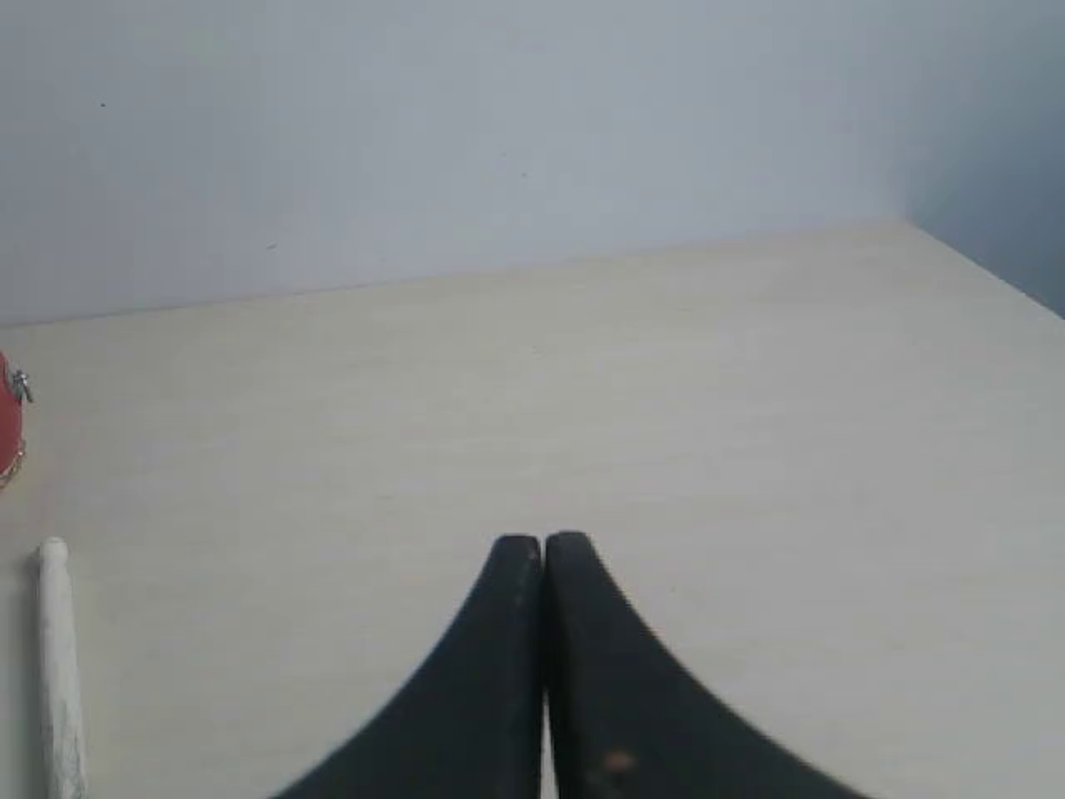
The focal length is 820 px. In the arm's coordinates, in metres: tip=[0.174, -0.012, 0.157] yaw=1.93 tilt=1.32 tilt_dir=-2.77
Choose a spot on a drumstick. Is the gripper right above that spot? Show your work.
Drumstick: at (60, 698)
Going straight down, the gripper lands: below the image
Gap right in the image ≈ -0.202 m
Gap up in the image ≈ 0.123 m
Image right, in the arm's axes = (cos(yaw), sin(yaw)) = (cos(1.93), sin(1.93)) = (-0.352, 0.936)
Image up, in the arm's axes = (-sin(yaw), cos(yaw)) = (-0.936, -0.352)
Move = gap right × image right + gap up × image up = -0.202 × (-0.352, 0.936) + 0.123 × (-0.936, -0.352) = (-0.044, -0.232) m
Target = tip + move = (0.174, -0.012) + (-0.044, -0.232) = (0.130, -0.244) m
Distance to move = √((-0.044)² + (-0.232)²) = 0.236 m
Lined up (within 0.02 m)? 0.236 ≥ 0.02, so no
